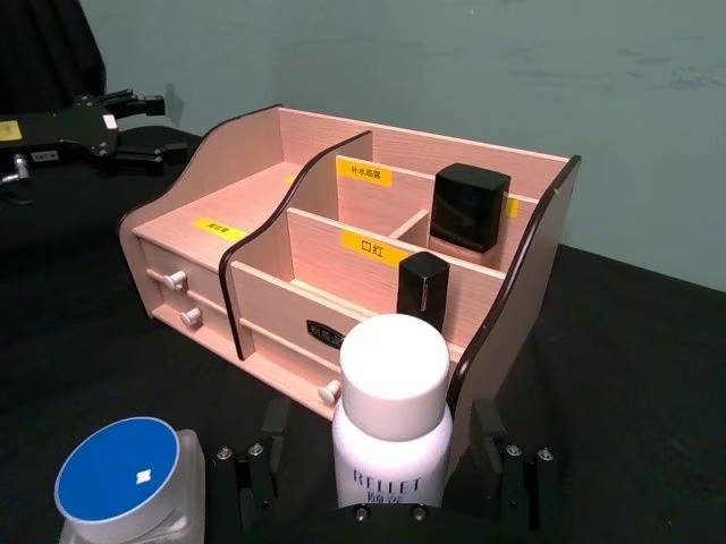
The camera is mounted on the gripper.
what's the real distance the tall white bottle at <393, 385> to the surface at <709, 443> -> That's roughly 25.4 centimeters.
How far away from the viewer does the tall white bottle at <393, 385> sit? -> The depth is 13.2 centimeters.
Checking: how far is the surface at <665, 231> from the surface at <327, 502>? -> The distance is about 38.2 centimeters.
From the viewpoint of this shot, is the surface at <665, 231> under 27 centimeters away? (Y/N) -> N
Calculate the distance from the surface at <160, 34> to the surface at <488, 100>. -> I'd say 59.7 centimeters.
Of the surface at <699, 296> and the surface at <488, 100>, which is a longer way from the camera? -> My answer is the surface at <488, 100>.
